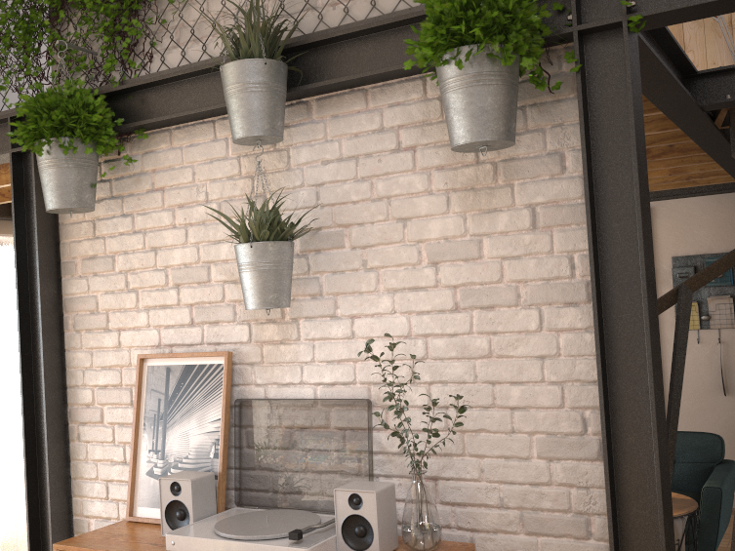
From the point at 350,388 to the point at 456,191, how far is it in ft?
2.30

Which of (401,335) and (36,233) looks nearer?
(401,335)

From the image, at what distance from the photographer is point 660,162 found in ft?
17.1

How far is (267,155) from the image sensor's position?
2.88 m

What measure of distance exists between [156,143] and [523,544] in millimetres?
1846

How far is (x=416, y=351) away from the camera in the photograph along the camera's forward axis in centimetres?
262

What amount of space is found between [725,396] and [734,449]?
1.29 ft

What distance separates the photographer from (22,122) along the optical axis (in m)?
3.02

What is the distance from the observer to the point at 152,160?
3.12 meters

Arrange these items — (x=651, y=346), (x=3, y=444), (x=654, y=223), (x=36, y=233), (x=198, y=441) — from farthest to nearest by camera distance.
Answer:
(x=654, y=223) → (x=3, y=444) → (x=36, y=233) → (x=198, y=441) → (x=651, y=346)

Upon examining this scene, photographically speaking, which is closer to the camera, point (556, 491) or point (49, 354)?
point (556, 491)

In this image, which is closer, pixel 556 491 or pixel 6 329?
pixel 556 491

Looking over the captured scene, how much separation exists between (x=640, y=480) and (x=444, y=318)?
0.70m

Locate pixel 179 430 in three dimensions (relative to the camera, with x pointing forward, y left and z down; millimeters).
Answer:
(2952, 650, 535)

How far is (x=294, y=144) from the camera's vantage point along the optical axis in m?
2.83

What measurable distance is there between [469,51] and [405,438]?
1157mm

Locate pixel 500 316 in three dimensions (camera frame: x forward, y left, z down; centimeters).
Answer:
(250, -38, 12)

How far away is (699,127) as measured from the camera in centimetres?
381

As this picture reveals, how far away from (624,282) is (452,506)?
2.73 feet

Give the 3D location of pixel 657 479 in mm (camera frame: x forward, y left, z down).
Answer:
(2201, -724, 511)

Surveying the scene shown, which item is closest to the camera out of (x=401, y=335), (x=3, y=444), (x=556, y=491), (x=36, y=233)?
(x=556, y=491)

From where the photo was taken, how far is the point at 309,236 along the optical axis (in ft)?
9.19

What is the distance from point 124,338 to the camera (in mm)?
3181
